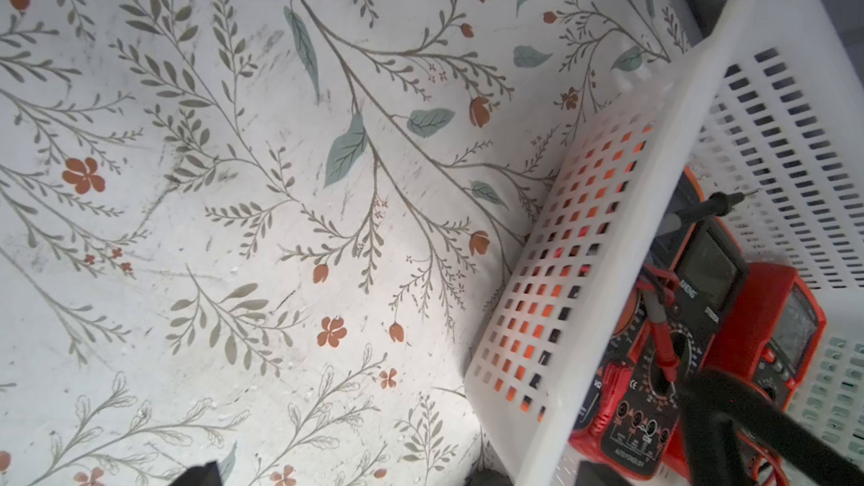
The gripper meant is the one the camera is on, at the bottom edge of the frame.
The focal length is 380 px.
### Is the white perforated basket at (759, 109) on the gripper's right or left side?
right

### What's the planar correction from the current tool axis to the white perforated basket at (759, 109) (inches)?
right 8.1 and up 2.7

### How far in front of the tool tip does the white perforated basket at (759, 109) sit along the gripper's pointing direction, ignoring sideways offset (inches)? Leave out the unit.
6.5

